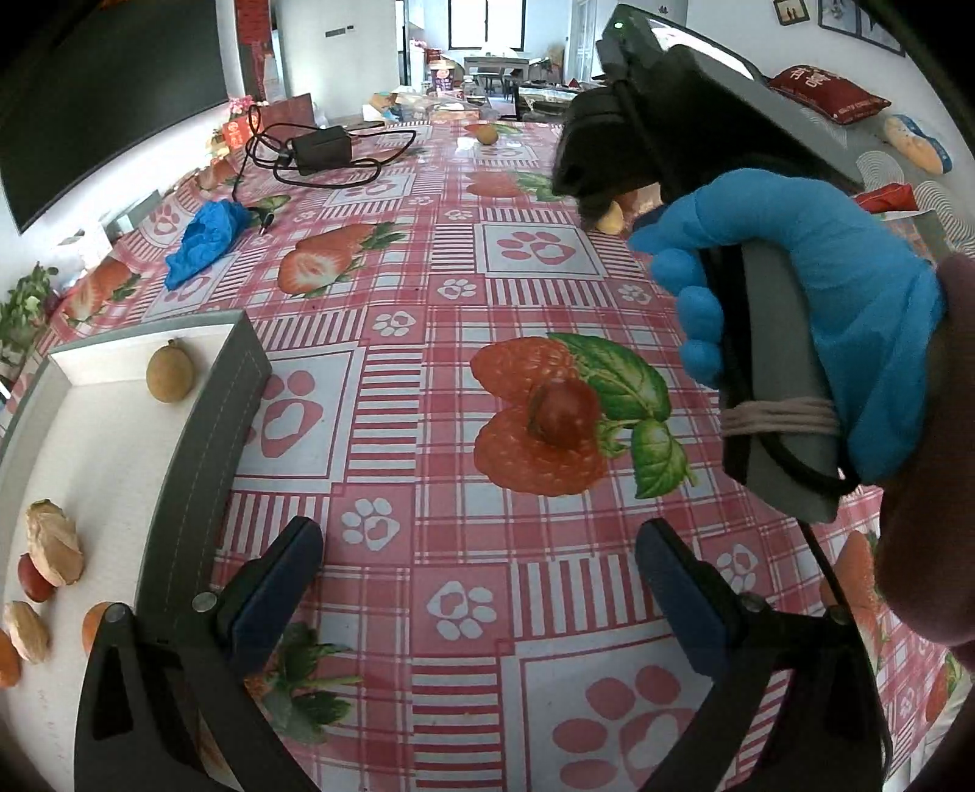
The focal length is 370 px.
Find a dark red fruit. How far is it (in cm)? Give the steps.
Position in the image: (561, 415)
Endpoints: (527, 414), (600, 414)
Size in pixels = 600 - 527 = 73 px
True size ≈ 2.7 cm
Depth = focal length × true size / size in pixels = 370 × 2.7 / 73 = 13.7 cm
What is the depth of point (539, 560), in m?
0.108
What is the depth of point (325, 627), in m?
0.093
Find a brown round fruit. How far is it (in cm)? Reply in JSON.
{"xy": [171, 378], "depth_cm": 12.7}
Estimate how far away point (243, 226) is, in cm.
24.8
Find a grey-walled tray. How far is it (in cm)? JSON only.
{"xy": [202, 439], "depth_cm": 10.0}
